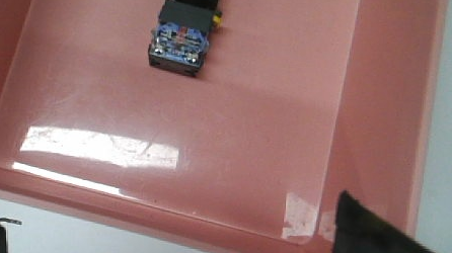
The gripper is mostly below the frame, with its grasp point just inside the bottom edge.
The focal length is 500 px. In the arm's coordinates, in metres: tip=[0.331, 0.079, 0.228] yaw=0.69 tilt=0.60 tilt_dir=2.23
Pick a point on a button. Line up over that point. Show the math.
Button: at (187, 12)
Spot straight below the gripper: (164, 242)
Gap right in the image: about 0.019 m
Gap up in the image: about 0.137 m
Image right, in the arm's axes = (cos(yaw), sin(yaw)) = (cos(0.69), sin(0.69)) = (0.771, 0.637)
Image up, in the arm's axes = (-sin(yaw), cos(yaw)) = (-0.637, 0.771)
Move = gap right * image right + gap up * image up = 0.019 * (0.771, 0.637) + 0.137 * (-0.637, 0.771) = (-0.073, 0.118) m
New position = tip + move = (0.331, 0.079) + (-0.073, 0.118) = (0.258, 0.197) m
Length of the move = sqrt((-0.073)^2 + 0.118^2) = 0.139 m
Already lined up (within 0.02 m)? 0.139 >= 0.02, so no
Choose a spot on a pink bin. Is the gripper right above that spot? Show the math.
Pink bin: at (90, 23)
Spot straight below the gripper: (164, 242)
Gap right in the image: about -0.046 m
Gap up in the image: about 0.144 m
Image right, in the arm's axes = (cos(yaw), sin(yaw)) = (cos(0.69), sin(0.69)) = (0.771, 0.637)
Image up, in the arm's axes = (-sin(yaw), cos(yaw)) = (-0.637, 0.771)
Move = gap right * image right + gap up * image up = -0.046 * (0.771, 0.637) + 0.144 * (-0.637, 0.771) = (-0.127, 0.082) m
New position = tip + move = (0.331, 0.079) + (-0.127, 0.082) = (0.204, 0.161) m
Length of the move = sqrt((-0.127)^2 + 0.082^2) = 0.151 m
Lined up (within 0.02 m)? 0.151 >= 0.02, so no
